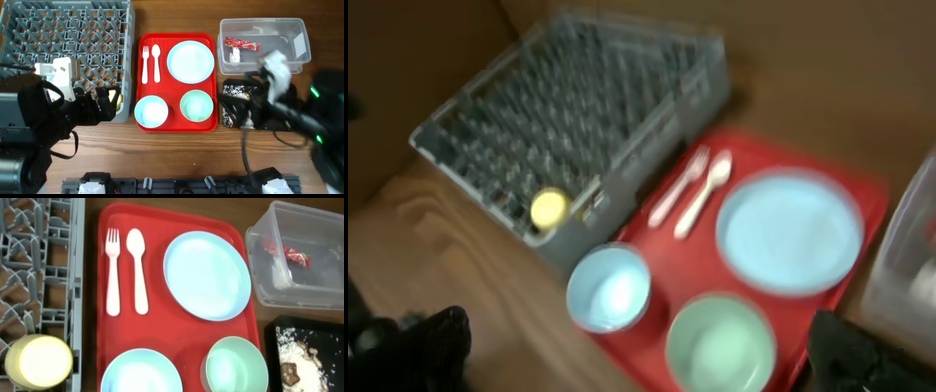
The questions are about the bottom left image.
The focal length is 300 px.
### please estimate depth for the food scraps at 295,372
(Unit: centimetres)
56.8 cm

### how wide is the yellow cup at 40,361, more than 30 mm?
yes

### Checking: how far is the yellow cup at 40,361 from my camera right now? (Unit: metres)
0.330 m

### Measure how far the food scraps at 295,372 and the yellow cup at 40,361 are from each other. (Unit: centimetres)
45.0 cm

